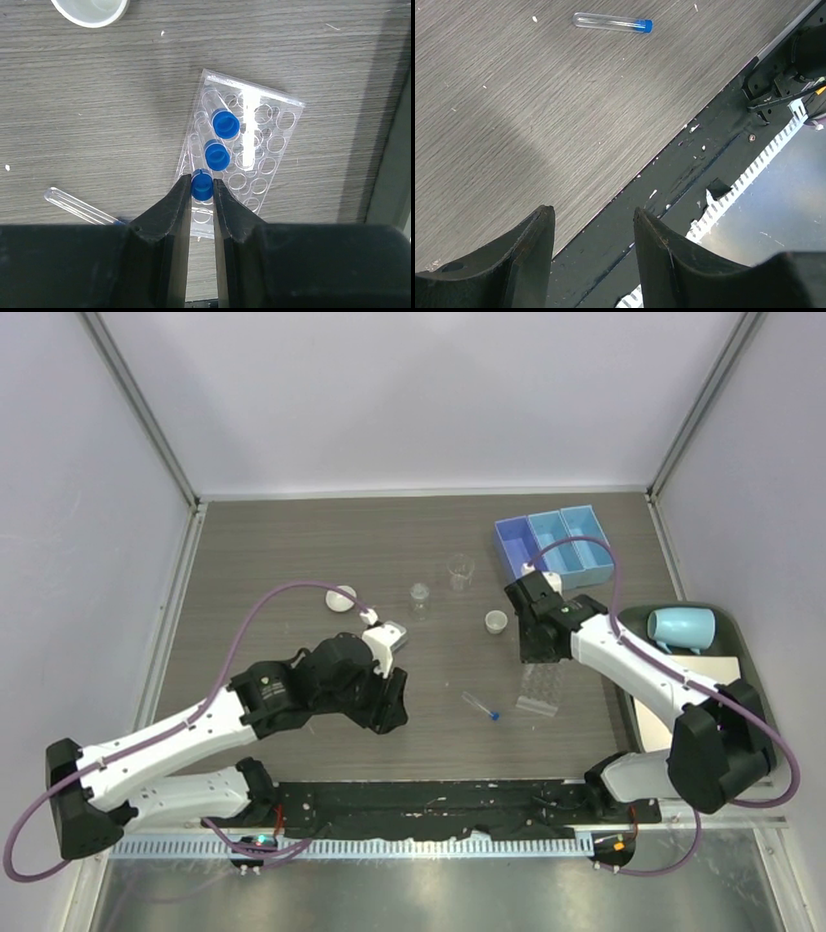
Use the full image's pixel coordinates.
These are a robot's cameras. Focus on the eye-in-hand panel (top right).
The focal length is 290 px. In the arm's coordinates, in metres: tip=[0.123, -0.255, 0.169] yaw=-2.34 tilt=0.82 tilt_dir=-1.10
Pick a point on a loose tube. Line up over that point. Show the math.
Loose tube: at (612, 24)
Spot straight below the gripper: (544, 178)
Offset right in the picture ~ 0.070 m
Offset up in the picture ~ 0.158 m
Picture right, in the arm's axes = (cos(yaw), sin(yaw)) = (cos(-2.34), sin(-2.34)) = (-0.696, -0.718)
Picture up, in the arm's axes = (-sin(yaw), cos(yaw)) = (0.718, -0.696)
Move = offset right * picture right + offset up * picture up = 0.070 * (-0.696, -0.718) + 0.158 * (0.718, -0.696) = (0.065, -0.160) m
New position = tip + move = (0.123, -0.255) + (0.065, -0.160) = (0.188, -0.415) m
Length of the move = sqrt(0.065**2 + (-0.160)**2) = 0.173 m
Lined up to begin with (within 0.02 m)? 0.173 >= 0.02, so no
